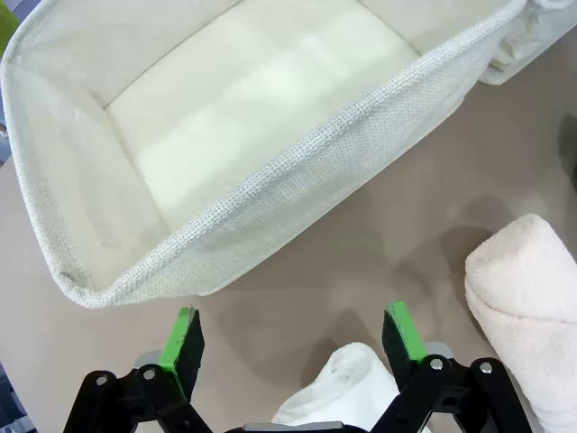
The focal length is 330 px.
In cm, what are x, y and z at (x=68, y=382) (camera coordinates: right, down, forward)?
(-22.4, 16.4, 25.0)

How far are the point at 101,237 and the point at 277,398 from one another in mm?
171

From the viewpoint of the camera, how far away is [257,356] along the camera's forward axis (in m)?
0.23

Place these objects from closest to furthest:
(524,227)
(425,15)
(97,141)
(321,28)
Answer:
(524,227), (425,15), (97,141), (321,28)

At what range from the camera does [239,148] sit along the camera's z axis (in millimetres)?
249

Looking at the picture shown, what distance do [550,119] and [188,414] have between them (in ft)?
1.11

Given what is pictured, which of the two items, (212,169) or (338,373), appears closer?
(338,373)

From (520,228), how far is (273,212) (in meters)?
0.16

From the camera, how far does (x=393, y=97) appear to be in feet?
0.36

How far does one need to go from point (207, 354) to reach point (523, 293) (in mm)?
227

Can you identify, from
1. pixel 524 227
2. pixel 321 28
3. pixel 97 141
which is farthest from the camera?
pixel 321 28

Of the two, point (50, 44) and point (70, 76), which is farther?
point (70, 76)

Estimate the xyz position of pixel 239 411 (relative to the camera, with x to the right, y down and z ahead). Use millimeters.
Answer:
(-39, 151, 228)

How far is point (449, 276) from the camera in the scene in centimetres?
22.1

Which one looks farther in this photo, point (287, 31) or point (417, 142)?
point (287, 31)

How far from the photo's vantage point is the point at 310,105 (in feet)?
0.81

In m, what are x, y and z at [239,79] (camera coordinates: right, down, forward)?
(-0.041, -0.120, 0.257)

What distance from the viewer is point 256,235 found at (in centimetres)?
16.2

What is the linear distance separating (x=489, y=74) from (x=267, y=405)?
32.5 cm

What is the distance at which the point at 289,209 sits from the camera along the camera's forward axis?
0.16 metres

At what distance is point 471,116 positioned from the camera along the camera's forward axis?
23.1cm

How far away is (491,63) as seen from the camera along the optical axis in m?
0.21

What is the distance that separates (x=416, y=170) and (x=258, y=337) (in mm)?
174
